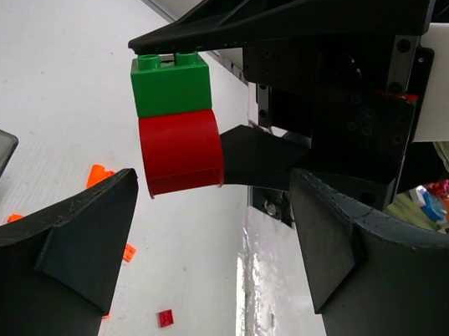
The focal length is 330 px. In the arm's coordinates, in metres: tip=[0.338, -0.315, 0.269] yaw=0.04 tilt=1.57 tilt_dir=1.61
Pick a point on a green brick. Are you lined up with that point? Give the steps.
Green brick: pixel (176, 87)
Where the gripper would land, going straight down: (31, 287)
Gap right in the picture ≈ -0.034 m (measured in the arm's xy plane; from this camera angle, the point appears right of the landing spot)
Gap up in the picture ≈ 0.017 m
Picture right, in the arm's axes = (cos(yaw), sin(yaw)) = (cos(0.04), sin(0.04)) = (0.999, 0.040)
Picture up, in the arm's axes = (-sin(yaw), cos(yaw)) = (-0.040, 0.999)
Move = gap right × picture right + gap up × picture up = -0.034 × (0.999, 0.040) + 0.017 × (-0.040, 0.999) = (-0.035, 0.016) m
Target = tip + move = (0.338, -0.315) + (-0.035, 0.016) = (0.303, -0.299) m
Distance to move = √((-0.035)² + 0.016²) = 0.038 m
Lined up (within 0.02 m)? 0.038 ≥ 0.02, so no
